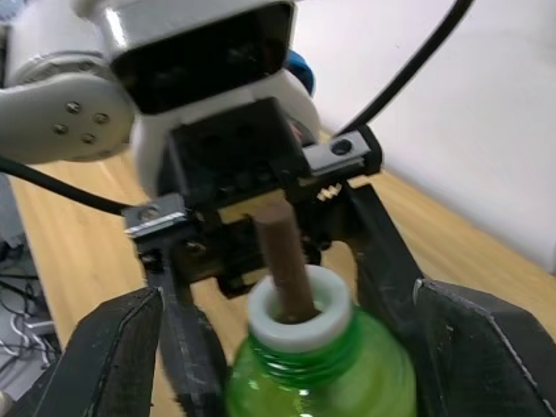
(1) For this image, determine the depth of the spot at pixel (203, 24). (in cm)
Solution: The camera is 10.7 centimeters from the spot at pixel (203, 24).
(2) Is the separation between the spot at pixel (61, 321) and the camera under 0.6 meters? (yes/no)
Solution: yes
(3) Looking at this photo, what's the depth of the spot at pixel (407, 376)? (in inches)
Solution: Depth: 4.1 inches.
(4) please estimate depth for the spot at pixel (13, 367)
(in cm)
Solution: 116.3 centimeters from the camera.
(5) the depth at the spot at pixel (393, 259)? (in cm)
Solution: Roughly 13.5 centimeters from the viewpoint.
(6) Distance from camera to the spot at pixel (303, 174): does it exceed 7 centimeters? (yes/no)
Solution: yes
